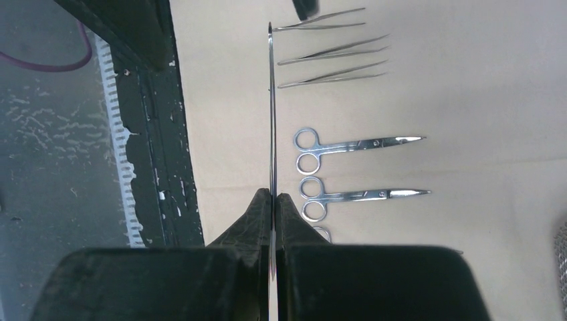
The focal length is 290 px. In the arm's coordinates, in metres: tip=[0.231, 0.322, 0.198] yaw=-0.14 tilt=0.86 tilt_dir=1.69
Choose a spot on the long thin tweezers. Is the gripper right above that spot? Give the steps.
Long thin tweezers: at (319, 79)
Spot straight below the gripper: (323, 172)
Error right in the image ≈ -0.003 m
Error up in the image ≈ 0.102 m
Image right, in the arm's axes = (cos(yaw), sin(yaw)) = (cos(-0.14), sin(-0.14)) = (0.990, -0.140)
Image up, in the arm's axes = (-sin(yaw), cos(yaw)) = (0.140, 0.990)
Move = error right × image right + error up × image up = -0.003 × (0.990, -0.140) + 0.102 × (0.140, 0.990) = (0.011, 0.101) m
Goal = tip + move = (0.231, 0.322) + (0.011, 0.101) = (0.242, 0.423) m
Distance to move = √(0.011² + 0.101²) = 0.102 m
Lined up (within 0.02 m)? 0.102 ≥ 0.02, so no
